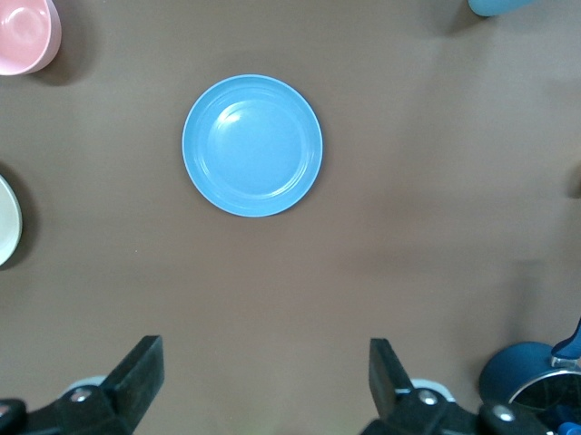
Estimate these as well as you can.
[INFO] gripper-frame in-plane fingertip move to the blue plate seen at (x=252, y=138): Left 4cm and up 14cm.
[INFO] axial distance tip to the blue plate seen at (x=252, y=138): 36cm.
